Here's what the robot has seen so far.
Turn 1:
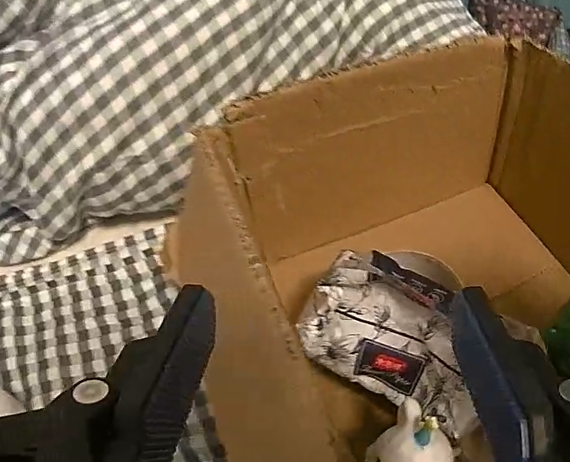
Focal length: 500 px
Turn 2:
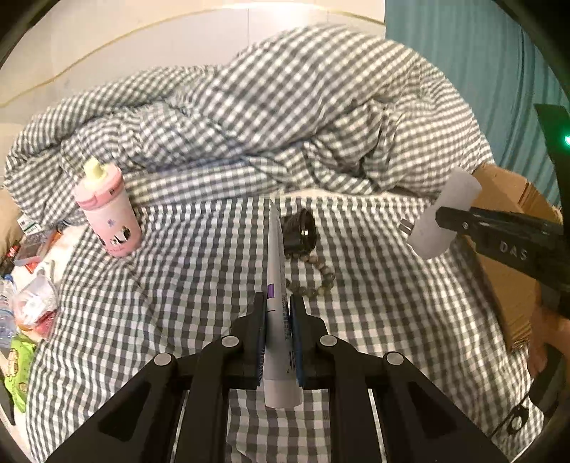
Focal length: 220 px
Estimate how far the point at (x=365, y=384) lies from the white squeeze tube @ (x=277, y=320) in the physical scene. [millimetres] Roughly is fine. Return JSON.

{"value_mm": 68}

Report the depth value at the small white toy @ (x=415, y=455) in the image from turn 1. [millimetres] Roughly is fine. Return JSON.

{"value_mm": 220}

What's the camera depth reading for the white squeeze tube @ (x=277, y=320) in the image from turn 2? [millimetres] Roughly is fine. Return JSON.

{"value_mm": 115}

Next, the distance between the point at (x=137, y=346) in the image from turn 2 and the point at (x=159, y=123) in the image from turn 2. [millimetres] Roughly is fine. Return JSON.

{"value_mm": 324}

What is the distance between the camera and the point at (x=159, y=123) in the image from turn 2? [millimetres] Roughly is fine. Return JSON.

{"value_mm": 279}

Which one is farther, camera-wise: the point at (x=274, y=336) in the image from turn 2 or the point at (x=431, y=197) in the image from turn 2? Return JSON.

{"value": "point at (x=431, y=197) in the image from turn 2"}

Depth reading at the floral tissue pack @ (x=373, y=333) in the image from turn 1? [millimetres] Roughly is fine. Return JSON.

{"value_mm": 271}

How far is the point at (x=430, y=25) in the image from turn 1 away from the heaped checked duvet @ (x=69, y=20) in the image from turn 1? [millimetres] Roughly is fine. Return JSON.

{"value_mm": 322}

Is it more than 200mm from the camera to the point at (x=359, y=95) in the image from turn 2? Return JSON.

{"value": true}

